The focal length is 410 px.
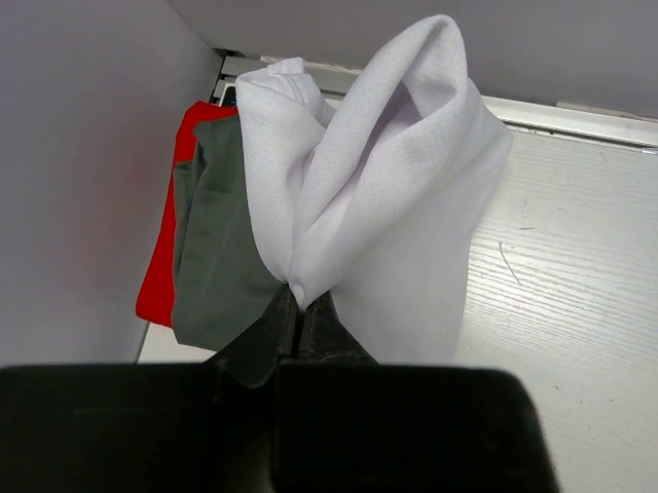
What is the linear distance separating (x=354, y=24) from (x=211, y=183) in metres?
0.185

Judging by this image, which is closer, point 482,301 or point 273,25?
point 482,301

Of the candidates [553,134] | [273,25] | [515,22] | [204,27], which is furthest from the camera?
[204,27]

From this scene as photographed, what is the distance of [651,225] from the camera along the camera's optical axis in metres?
0.312

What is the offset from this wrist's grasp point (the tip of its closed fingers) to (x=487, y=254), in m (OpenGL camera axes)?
(0.148, 0.014, -0.195)

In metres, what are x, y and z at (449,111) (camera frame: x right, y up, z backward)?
(0.041, 0.044, -0.127)

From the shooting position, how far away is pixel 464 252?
343mm

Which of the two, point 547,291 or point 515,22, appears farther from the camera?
point 547,291

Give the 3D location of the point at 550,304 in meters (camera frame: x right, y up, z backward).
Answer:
(0.186, -0.044, -0.325)

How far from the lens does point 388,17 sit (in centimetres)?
31.8

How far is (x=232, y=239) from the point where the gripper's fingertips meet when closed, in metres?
0.223

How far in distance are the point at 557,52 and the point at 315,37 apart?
8.17 inches

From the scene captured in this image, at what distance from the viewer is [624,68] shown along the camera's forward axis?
0.292 m

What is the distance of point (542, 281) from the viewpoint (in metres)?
0.329

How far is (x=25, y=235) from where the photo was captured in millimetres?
335

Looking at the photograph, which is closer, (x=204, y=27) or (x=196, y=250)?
(x=196, y=250)

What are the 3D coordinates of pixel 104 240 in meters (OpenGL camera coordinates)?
(-0.223, 0.010, -0.412)

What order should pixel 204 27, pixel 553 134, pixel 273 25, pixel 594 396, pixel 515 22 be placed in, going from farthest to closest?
pixel 204 27
pixel 273 25
pixel 553 134
pixel 594 396
pixel 515 22

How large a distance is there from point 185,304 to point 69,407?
0.356 m

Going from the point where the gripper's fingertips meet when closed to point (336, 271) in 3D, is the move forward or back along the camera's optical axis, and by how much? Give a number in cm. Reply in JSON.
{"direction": "back", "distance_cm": 1.8}

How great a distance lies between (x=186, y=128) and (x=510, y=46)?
0.967 feet

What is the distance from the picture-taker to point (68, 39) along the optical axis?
1.056ft

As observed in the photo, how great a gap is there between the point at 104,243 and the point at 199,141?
153 mm

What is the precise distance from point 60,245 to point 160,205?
0.123m

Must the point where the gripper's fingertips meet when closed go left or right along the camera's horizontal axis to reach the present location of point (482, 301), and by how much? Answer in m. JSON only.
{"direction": "right", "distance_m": 0.142}

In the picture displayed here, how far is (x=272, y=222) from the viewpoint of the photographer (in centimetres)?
13.7

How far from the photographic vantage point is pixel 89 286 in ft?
1.347
